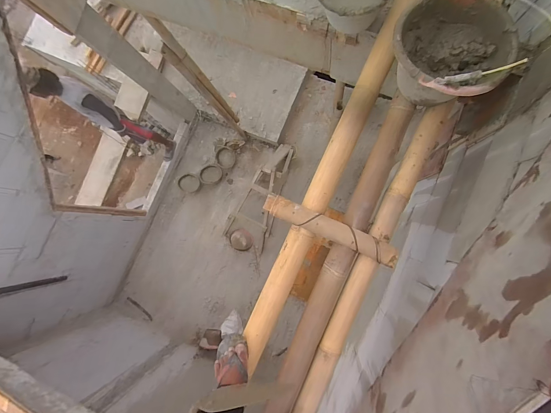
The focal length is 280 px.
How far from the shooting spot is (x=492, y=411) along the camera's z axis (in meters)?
0.503

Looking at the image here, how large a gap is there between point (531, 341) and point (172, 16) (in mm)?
1768

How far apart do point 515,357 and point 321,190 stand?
580 mm

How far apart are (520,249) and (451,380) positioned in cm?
34.2

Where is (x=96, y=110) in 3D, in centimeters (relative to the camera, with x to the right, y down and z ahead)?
(-148.5, -81.2, 241.7)

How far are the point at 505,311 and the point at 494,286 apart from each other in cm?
7.0

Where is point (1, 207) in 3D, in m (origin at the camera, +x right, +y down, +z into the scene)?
(-1.771, 0.002, 1.939)

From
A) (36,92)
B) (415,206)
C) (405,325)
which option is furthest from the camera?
(36,92)

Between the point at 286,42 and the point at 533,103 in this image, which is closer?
the point at 533,103

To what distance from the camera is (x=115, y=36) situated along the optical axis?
2.113m

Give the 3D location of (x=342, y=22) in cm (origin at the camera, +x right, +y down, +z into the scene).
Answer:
(24.0, -64.4, 94.4)

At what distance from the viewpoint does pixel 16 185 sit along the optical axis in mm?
1959

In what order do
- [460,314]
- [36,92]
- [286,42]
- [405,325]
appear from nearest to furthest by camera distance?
[460,314] → [405,325] → [286,42] → [36,92]

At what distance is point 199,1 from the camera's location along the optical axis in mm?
1183

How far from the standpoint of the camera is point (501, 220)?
0.665 meters

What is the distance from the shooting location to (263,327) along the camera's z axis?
87.6 cm

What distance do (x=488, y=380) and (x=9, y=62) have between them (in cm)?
252.8

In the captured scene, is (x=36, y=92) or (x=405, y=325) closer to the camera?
(x=405, y=325)

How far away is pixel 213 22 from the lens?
4.141 feet

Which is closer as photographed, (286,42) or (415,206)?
(286,42)

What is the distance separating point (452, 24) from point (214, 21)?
98.3 cm

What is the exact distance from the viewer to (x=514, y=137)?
30.51 inches

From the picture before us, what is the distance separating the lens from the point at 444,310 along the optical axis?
774mm
